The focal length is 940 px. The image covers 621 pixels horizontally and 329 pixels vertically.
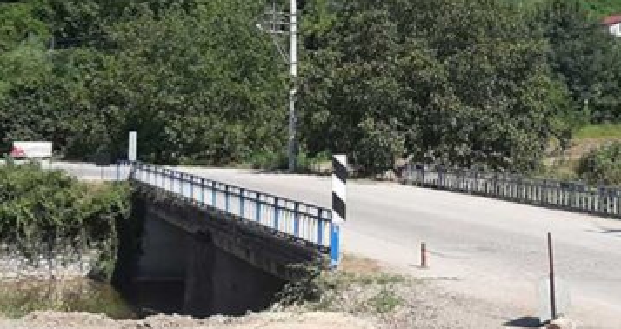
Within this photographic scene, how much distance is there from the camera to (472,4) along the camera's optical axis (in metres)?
38.1

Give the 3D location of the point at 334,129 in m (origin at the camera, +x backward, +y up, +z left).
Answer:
(-40.45, 1.49, -1.05)

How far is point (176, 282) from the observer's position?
115 ft

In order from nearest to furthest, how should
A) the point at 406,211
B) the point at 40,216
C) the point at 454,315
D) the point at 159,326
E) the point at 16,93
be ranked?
the point at 454,315, the point at 159,326, the point at 406,211, the point at 40,216, the point at 16,93

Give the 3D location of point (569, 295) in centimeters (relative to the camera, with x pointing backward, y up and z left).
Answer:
(-1253, -177, -350)

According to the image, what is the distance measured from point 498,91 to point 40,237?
59.6 feet

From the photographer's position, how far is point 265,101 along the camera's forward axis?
49627 millimetres

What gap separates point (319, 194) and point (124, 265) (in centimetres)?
787

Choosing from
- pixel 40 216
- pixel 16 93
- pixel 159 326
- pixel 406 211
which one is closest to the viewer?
pixel 159 326

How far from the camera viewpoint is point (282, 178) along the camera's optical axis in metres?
39.4

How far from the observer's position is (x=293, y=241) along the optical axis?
18.5 metres

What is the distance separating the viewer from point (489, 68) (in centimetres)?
3641

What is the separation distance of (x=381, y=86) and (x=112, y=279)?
12581mm

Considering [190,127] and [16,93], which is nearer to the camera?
[190,127]

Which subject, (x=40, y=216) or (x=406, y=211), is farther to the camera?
(x=40, y=216)

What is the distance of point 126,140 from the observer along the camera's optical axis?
177 ft

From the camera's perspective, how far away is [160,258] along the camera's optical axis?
115 ft

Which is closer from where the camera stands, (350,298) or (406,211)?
(350,298)

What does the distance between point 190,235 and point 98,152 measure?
2796 centimetres

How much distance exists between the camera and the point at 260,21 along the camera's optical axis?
52.5 m

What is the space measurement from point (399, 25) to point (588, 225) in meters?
19.0

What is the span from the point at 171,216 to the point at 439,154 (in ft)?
41.0

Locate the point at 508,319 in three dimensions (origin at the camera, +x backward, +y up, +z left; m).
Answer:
(-12.47, -2.07, -2.64)
